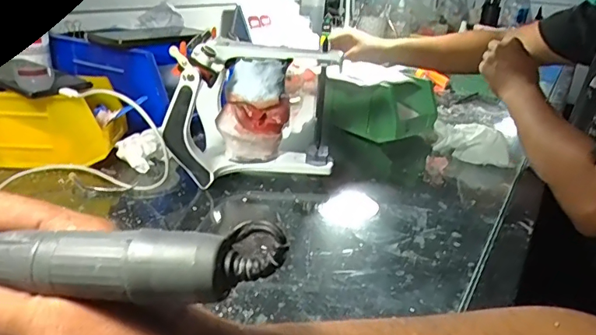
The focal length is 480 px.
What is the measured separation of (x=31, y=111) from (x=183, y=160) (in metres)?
0.180

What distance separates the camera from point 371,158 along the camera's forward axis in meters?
0.741

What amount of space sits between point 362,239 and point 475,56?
556 mm

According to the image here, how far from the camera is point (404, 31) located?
165.9cm

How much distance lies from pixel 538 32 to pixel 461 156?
1.804 feet

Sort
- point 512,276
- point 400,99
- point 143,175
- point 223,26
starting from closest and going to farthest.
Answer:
1. point 512,276
2. point 143,175
3. point 400,99
4. point 223,26

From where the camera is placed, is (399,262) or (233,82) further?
(233,82)

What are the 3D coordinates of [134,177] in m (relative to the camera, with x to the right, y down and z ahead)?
(-0.193, 0.011, 0.568)

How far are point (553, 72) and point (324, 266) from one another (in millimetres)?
997

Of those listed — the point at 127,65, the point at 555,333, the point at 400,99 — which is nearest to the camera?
the point at 555,333

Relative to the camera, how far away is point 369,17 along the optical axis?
1.575 metres

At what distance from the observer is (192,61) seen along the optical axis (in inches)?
18.73

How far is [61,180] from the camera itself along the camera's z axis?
52.4 cm

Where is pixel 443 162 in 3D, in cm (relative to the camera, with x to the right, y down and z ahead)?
(19.0, -0.7, 63.0)

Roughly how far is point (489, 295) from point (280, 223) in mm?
200

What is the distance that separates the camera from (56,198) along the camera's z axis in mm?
497

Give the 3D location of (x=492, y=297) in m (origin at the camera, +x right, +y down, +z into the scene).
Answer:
(0.156, 0.104, 0.387)

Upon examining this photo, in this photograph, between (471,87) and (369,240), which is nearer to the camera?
(369,240)

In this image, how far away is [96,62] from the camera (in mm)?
665

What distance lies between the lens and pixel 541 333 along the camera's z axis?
0.809 ft

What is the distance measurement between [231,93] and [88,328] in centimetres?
36.0

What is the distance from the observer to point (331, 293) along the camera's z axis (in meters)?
0.376

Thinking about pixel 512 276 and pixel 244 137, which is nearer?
pixel 512 276
